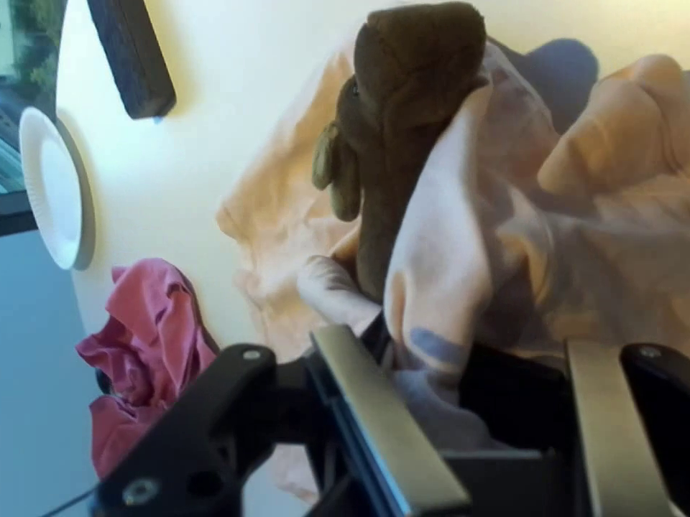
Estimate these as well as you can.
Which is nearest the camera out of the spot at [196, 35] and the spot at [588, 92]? The spot at [588, 92].
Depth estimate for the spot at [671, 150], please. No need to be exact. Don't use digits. Nineteen centimetres.
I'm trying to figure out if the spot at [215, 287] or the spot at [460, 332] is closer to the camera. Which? The spot at [460, 332].
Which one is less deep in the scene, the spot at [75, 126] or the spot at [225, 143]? The spot at [225, 143].
